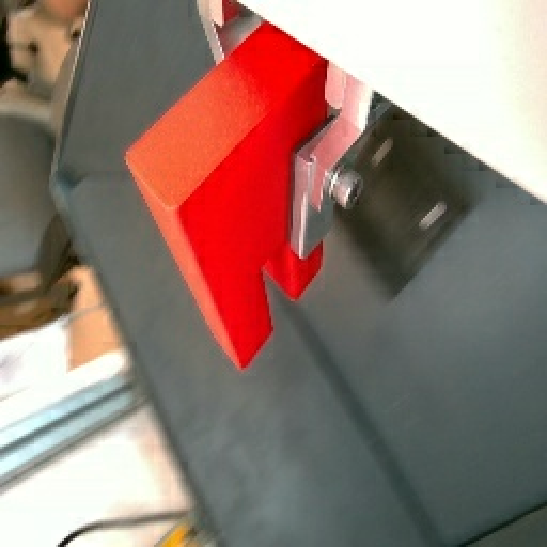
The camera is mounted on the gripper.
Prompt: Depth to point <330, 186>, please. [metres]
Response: 0.108 m.

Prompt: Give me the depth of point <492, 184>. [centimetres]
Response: 32.2 cm.

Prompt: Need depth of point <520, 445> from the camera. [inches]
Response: 13.1 in.

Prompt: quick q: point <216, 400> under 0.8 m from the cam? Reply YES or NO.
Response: YES.

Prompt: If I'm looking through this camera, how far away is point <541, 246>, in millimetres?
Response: 306 mm.

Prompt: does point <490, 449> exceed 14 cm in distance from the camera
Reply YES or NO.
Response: YES.

